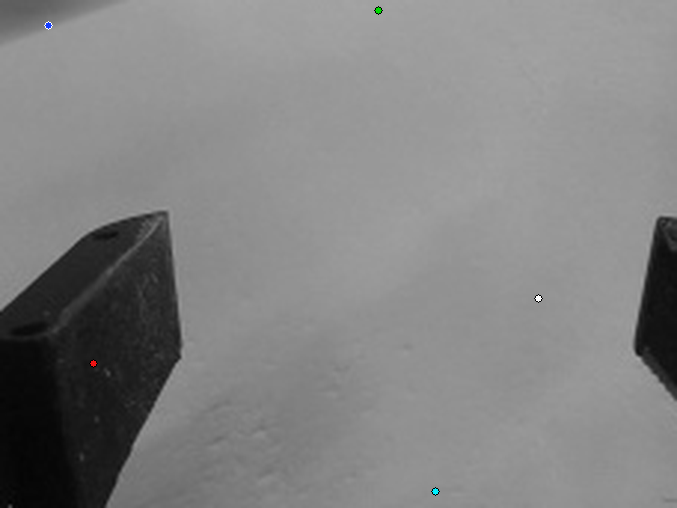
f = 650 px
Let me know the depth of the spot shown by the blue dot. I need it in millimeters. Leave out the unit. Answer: 182
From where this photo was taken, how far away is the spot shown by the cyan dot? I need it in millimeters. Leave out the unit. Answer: 133
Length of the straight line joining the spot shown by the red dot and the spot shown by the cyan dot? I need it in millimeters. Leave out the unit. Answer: 82
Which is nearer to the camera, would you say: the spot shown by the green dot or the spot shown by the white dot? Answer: spot shown by the white dot
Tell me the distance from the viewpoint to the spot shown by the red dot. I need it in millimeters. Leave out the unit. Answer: 80
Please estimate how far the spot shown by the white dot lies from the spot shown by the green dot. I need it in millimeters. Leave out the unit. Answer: 101
